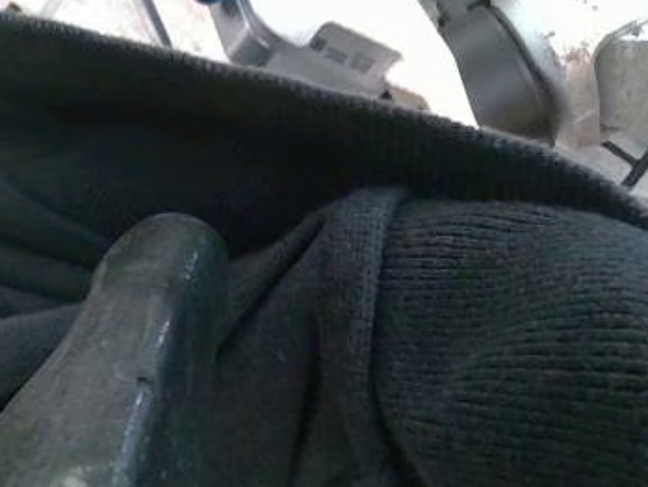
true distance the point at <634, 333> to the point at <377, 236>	34 millimetres
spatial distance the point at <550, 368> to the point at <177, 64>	61 millimetres
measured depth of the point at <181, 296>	77 millimetres
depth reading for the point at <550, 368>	66 millimetres
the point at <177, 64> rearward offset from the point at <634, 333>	36 millimetres
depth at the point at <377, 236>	89 millimetres
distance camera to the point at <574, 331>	66 millimetres
